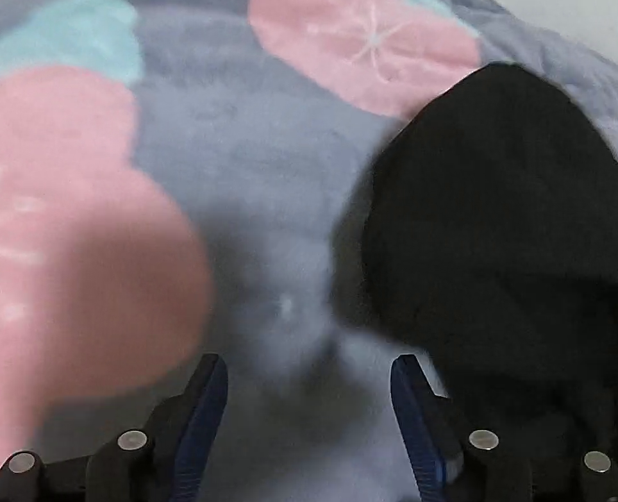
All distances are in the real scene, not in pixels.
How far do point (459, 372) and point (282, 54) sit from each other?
0.222 m

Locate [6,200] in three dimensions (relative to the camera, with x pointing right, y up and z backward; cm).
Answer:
(-14.5, 2.5, -14.8)

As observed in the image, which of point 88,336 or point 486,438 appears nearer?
point 486,438

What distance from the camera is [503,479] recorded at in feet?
0.200

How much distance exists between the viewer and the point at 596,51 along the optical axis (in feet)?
1.349

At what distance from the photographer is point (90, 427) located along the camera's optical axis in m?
0.121

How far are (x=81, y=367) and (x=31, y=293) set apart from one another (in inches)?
1.59

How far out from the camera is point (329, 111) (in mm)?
236

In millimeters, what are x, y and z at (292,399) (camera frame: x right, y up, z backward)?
(-7, -60, -152)

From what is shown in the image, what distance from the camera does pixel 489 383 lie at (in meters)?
0.148

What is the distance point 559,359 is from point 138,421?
0.587 feet

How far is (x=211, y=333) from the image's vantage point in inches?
6.07

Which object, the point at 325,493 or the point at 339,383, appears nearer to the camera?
the point at 325,493

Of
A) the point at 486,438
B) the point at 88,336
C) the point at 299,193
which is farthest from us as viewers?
the point at 299,193

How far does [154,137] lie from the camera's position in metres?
0.186

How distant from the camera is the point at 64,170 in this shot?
0.163m

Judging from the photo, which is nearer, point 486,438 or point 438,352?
point 486,438

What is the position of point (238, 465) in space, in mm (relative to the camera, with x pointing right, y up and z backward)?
(-27, -81, -133)

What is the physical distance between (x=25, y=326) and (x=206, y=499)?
9.9cm

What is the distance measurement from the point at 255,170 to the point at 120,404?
127mm

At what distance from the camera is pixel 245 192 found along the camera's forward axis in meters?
0.189

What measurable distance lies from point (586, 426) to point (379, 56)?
0.282 m

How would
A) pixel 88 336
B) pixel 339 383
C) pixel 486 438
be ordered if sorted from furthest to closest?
pixel 339 383 > pixel 88 336 > pixel 486 438
